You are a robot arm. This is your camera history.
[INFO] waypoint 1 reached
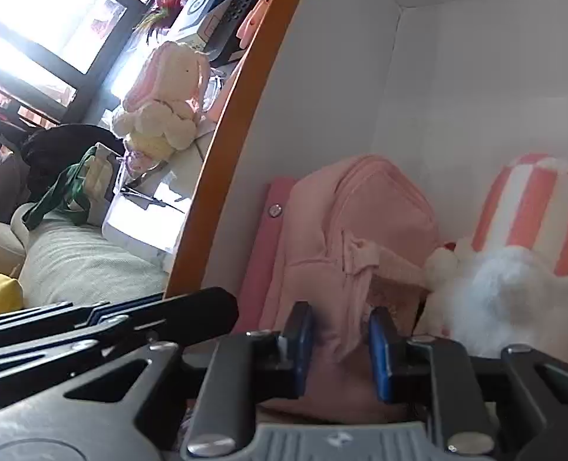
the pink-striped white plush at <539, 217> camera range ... 5.2 inches
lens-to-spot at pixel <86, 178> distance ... 31.6 inches
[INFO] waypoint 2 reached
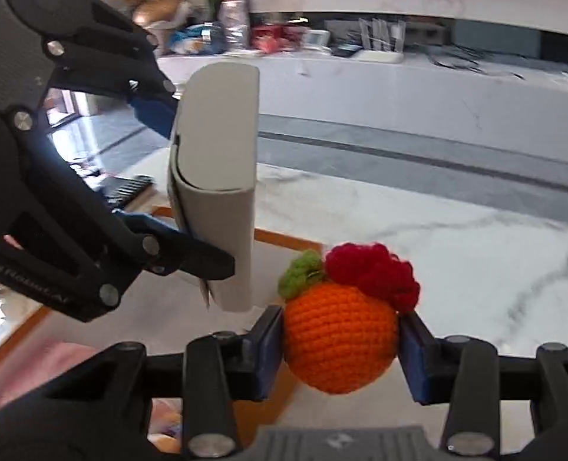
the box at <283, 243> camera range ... 16.6 inches
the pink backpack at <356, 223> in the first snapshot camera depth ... 6.7 inches
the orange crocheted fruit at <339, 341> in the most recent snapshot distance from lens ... 4.6 inches
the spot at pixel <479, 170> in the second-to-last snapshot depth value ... 8.7 inches
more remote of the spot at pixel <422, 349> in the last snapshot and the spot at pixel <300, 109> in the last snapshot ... the spot at pixel <300, 109> in the last snapshot
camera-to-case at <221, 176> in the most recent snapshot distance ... 5.7 inches
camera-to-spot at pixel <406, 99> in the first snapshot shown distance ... 10.6 inches
